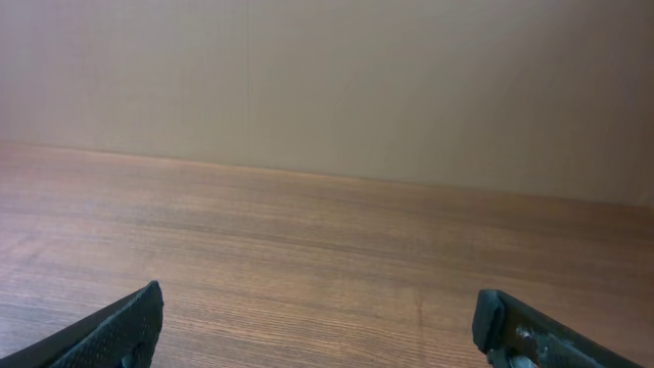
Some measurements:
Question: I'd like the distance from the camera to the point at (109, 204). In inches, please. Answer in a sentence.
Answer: Relative to the camera, the point at (109, 204) sits at a depth of 19.4 in.

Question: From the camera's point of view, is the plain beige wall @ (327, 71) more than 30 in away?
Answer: no

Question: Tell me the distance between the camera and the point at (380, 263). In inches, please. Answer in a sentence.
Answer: The camera is separated from the point at (380, 263) by 16.0 in.

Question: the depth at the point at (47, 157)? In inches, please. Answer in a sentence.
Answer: The point at (47, 157) appears at a camera distance of 25.1 in.

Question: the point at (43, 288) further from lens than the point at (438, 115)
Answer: no

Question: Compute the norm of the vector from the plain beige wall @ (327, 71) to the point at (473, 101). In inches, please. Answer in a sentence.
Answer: The point at (473, 101) lies at a distance from the plain beige wall @ (327, 71) of about 10.0 in.

